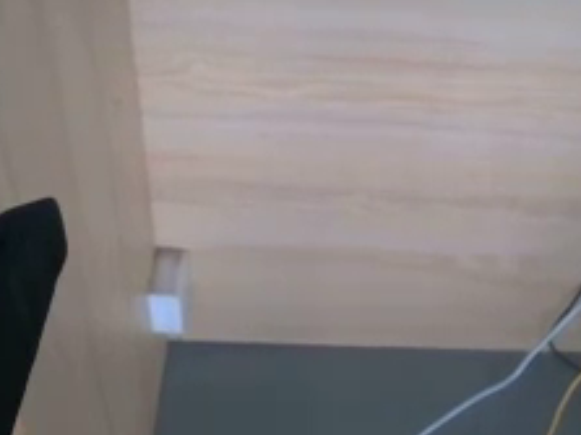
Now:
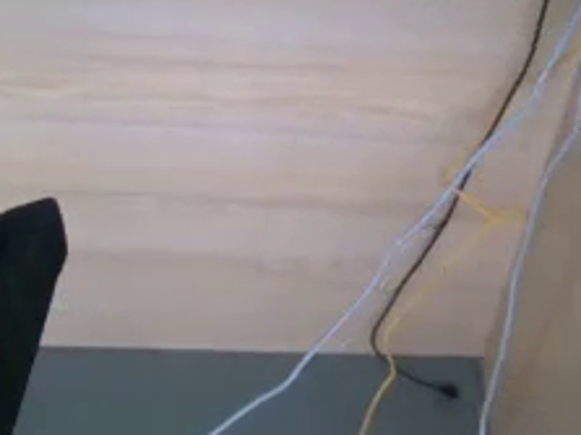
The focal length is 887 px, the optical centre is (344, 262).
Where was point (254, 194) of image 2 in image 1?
[464, 192]
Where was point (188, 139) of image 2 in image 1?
[414, 138]
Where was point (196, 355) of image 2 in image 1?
[369, 352]
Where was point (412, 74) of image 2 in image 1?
out of view
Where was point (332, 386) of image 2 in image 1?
[506, 382]
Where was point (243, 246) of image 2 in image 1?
[441, 244]
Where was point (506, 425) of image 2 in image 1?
out of view
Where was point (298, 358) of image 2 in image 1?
[469, 354]
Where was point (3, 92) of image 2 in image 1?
[243, 91]
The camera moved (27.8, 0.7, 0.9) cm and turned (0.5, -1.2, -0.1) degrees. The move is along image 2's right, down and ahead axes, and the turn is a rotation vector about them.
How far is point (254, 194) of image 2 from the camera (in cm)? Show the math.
In image 1: (464, 192)
Lens distortion: small
Corrected for the turn = (464, 192) rotated by (-0.5, 1.2, 0.1) degrees = (483, 200)
Disparity in x = 483 − 254 = 229 px
Pixels from centre = 483 − 344 = 139 px
Depth = (focal length × move right − pixels from centre × move ahead) ÷ disparity = (887 × 27.8 − 139 × 0.9) ÷ 229 = (24658.6 − 125.1) ÷ 229 = 24533.5 ÷ 229 = 107.1 cm
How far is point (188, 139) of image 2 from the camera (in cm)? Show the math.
In image 1: (414, 138)
Lens distortion: small
Corrected for the turn = (414, 138) rotated by (-0.5, 1.2, 0.1) degrees = (433, 146)
Disparity in x = 433 − 188 = 245 px
Pixels from centre = 433 − 344 = 89 px
Depth = (focal length × move right − pixels from centre × move ahead) ÷ disparity = (887 × 27.8 − 89 × 0.9) ÷ 245 = (24658.6 − 80.1) ÷ 245 = 24578.5 ÷ 245 = 100.3 cm
